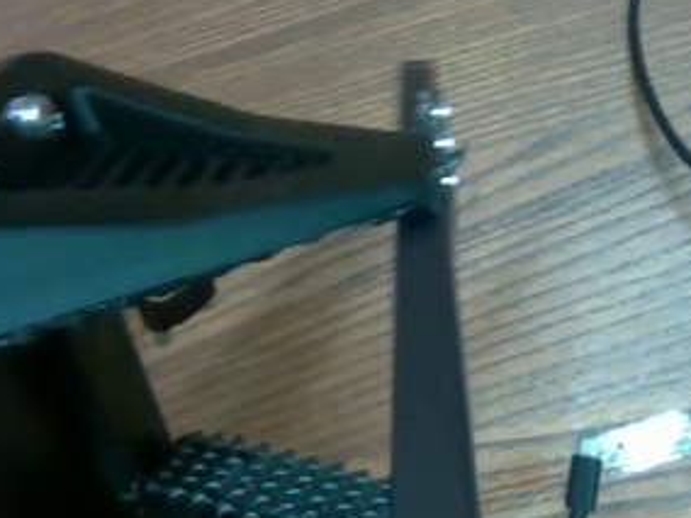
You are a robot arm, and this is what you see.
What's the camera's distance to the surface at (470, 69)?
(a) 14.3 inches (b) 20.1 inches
a
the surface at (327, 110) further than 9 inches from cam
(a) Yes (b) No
a
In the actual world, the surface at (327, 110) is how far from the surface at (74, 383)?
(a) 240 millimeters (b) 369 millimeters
a
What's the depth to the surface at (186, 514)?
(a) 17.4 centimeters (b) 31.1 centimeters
a
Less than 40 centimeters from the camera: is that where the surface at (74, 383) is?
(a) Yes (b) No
a
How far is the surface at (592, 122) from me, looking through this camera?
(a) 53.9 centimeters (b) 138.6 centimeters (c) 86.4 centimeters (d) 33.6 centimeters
d
